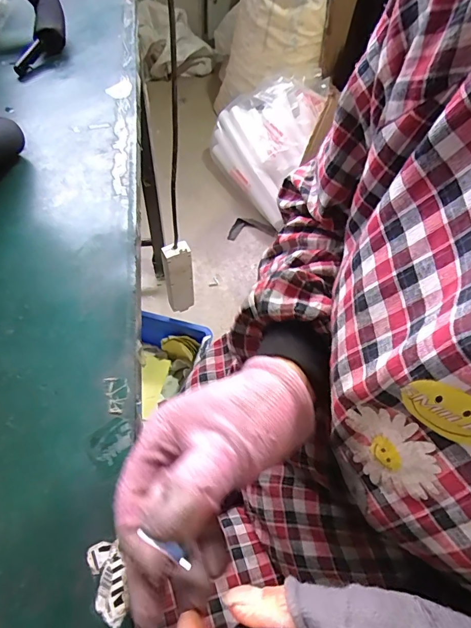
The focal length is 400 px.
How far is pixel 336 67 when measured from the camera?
2.761 ft

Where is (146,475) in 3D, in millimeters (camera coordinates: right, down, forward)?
(-49, 87, 213)

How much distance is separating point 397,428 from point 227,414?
0.086 metres

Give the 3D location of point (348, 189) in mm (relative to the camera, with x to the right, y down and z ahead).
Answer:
(82, -92, 299)

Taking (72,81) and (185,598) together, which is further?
(72,81)

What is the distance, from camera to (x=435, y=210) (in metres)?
0.198

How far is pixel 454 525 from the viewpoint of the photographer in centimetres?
19.4

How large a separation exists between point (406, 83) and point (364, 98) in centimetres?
5.5

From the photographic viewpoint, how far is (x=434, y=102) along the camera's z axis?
0.201 m

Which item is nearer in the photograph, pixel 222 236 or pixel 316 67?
pixel 222 236

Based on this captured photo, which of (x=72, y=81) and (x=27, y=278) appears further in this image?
(x=72, y=81)

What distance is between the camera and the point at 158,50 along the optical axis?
1.895m

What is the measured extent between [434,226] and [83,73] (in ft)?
1.944

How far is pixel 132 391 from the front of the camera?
0.297m

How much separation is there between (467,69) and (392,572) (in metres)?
0.302

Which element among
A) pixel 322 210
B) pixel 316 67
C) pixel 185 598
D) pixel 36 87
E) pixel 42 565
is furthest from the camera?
pixel 316 67

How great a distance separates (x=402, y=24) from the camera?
0.213 metres

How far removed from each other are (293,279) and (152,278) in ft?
3.328

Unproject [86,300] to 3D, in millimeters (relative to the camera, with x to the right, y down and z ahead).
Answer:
(-134, -12, 343)

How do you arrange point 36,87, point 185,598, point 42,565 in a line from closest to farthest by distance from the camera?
point 185,598
point 42,565
point 36,87

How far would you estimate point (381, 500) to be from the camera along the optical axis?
0.755 feet

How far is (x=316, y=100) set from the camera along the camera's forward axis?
1329 millimetres

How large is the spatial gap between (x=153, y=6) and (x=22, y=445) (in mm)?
2103
